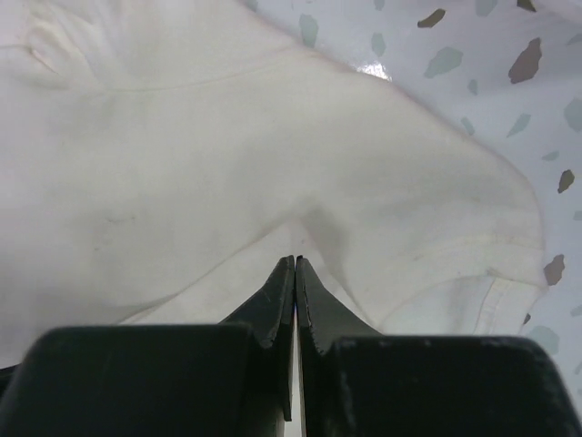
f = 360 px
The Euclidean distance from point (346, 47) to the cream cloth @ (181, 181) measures 12.0 cm.
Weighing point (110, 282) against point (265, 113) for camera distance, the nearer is point (265, 113).
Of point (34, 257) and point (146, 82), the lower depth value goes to point (146, 82).
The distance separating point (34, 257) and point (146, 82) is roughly 14.1 cm.
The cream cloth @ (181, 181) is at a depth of 21.3 cm.
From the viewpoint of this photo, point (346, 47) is 18.7 cm away.
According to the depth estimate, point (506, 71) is 18.3 cm from the camera.
